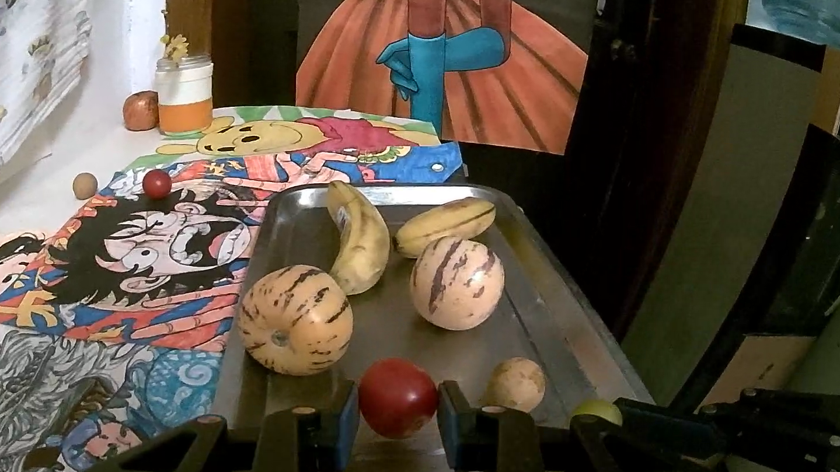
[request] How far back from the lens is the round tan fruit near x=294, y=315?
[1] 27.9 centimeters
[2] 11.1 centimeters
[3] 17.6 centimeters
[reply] 3
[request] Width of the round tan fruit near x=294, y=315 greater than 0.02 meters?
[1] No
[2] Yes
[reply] 2
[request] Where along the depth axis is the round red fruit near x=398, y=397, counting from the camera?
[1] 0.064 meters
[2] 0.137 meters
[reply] 2
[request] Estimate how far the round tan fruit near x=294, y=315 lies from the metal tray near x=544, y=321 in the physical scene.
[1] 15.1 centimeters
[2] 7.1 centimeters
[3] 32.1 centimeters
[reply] 1
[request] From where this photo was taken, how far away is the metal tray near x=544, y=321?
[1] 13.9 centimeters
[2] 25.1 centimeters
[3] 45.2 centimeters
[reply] 2
